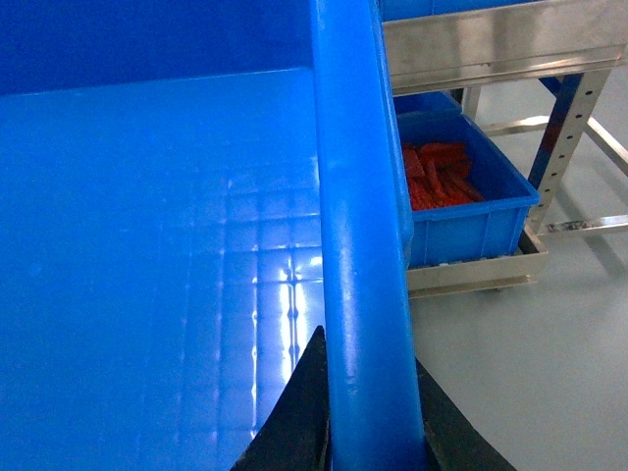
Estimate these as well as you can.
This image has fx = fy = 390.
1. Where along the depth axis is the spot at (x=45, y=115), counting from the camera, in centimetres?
27.9 cm or so.
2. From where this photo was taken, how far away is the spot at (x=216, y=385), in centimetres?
Maybe 21.8 cm.
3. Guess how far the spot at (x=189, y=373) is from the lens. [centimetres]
It's roughly 22.3 cm from the lens.
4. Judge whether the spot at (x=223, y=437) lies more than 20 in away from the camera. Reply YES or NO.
NO
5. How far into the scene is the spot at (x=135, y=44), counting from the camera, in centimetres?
Approximately 24.5 cm.
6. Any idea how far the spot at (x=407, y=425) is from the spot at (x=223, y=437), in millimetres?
162 mm
